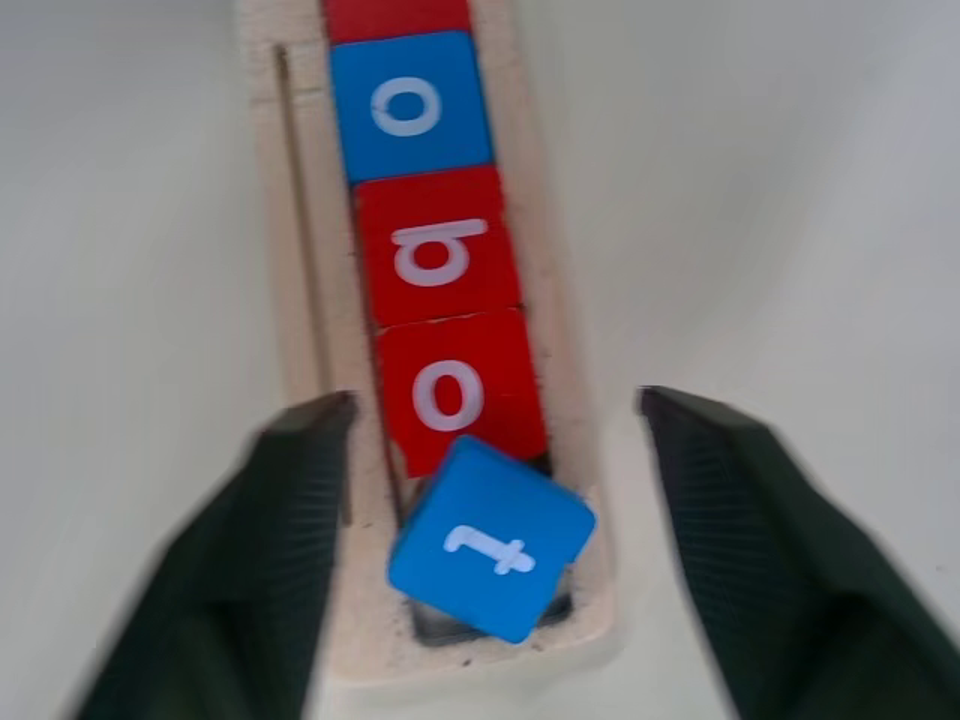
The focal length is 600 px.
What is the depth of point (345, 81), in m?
0.122
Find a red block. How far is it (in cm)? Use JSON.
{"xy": [458, 378], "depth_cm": 11.6}
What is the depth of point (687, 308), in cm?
13.4
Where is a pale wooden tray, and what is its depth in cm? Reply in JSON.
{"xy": [324, 341], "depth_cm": 12.3}
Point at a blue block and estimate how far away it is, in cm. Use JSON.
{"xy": [485, 548], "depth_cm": 10.4}
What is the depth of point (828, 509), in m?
0.067
